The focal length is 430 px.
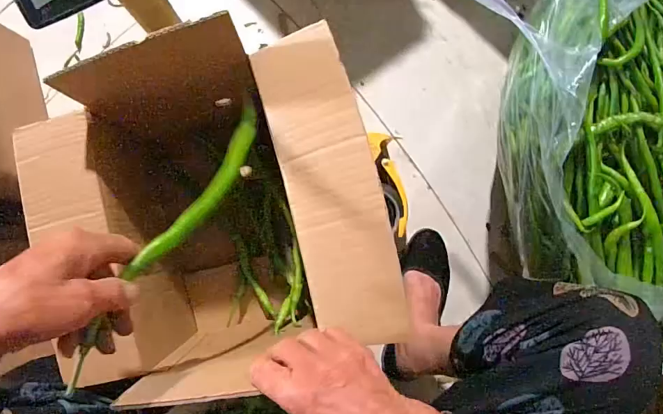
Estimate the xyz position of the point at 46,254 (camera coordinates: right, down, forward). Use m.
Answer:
(-0.161, 0.025, 0.204)

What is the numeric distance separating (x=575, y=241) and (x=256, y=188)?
40.7cm

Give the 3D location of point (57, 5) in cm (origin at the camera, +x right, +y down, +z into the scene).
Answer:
(-30.1, -25.5, 39.1)

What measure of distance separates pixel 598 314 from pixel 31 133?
55.7cm

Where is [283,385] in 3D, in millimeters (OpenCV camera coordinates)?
(-29, 123, 278)

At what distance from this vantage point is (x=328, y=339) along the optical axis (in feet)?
1.04

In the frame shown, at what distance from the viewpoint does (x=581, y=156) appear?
43.7 cm

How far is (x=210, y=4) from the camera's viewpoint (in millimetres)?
700

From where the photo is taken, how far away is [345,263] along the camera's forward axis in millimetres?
358

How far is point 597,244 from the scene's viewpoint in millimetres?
410

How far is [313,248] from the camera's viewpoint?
37.3cm

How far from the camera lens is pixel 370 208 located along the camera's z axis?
0.35 m

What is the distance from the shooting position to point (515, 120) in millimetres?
512

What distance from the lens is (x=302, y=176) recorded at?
37.5 centimetres
